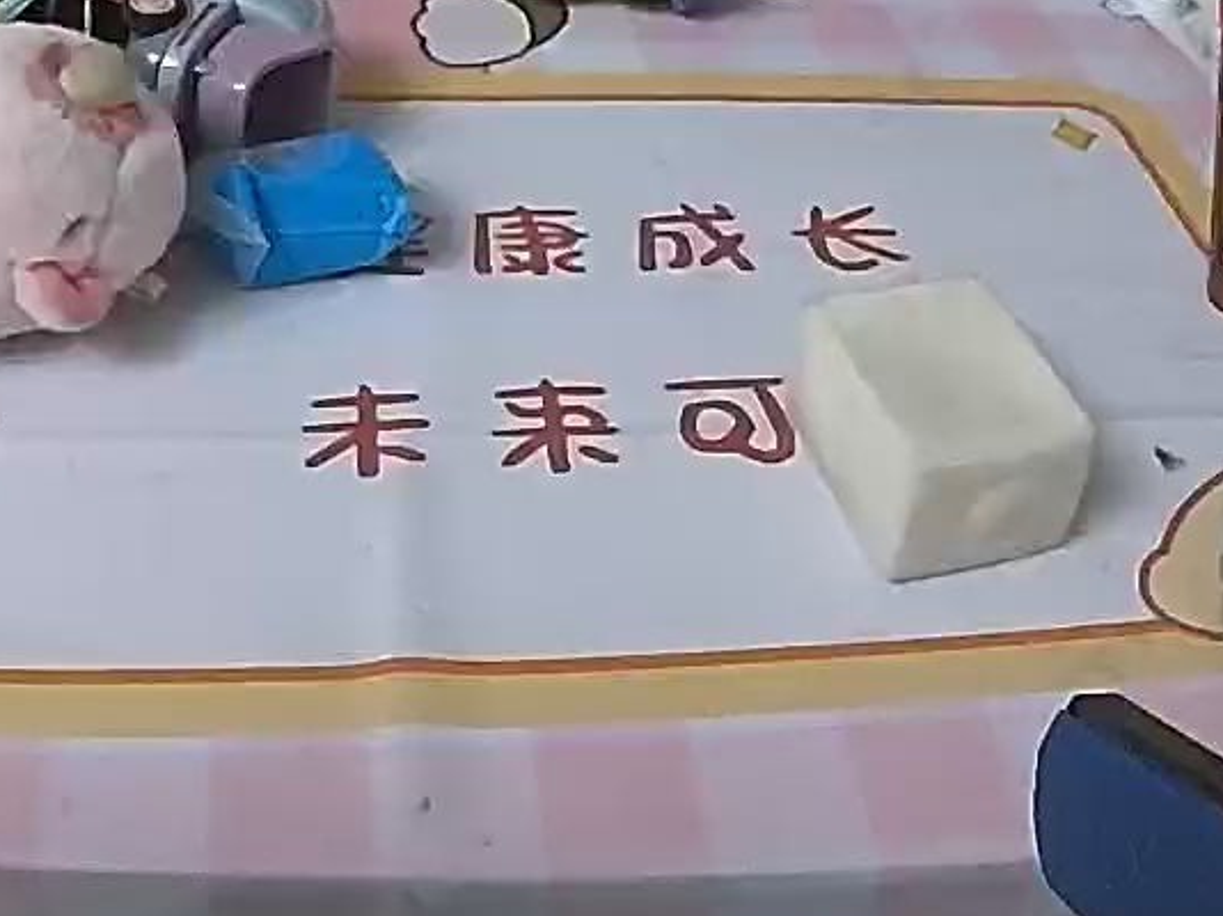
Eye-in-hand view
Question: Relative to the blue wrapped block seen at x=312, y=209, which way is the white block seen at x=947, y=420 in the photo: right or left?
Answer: right

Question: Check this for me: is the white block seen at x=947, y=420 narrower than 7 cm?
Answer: yes

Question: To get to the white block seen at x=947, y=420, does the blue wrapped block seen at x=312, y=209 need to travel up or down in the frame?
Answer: down

